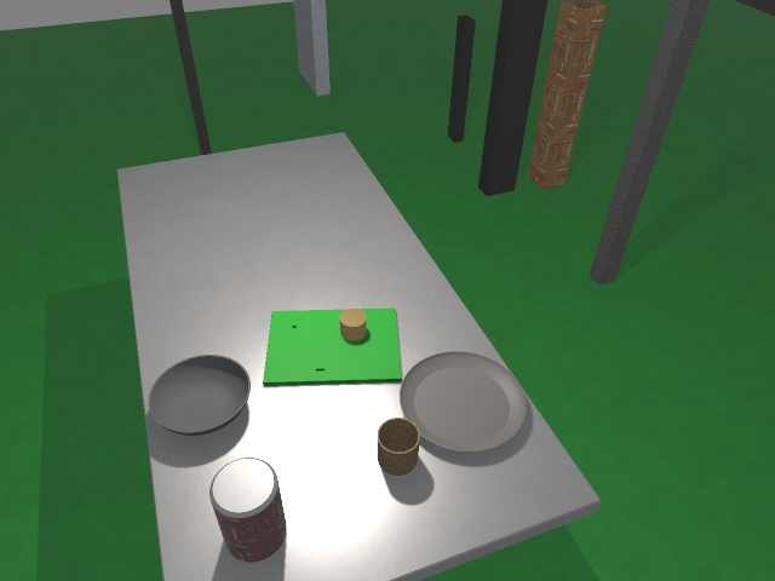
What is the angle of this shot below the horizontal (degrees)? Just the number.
41

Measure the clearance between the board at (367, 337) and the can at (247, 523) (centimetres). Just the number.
19.3

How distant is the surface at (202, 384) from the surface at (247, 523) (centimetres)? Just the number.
30.2

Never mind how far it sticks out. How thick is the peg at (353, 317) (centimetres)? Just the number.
4.2

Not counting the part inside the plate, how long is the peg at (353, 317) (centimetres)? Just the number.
3.1

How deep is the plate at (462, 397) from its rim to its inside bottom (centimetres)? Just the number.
1.3

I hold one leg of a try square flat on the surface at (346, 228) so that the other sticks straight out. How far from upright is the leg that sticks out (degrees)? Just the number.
0

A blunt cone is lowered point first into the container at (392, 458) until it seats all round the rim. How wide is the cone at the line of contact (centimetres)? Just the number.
5.1

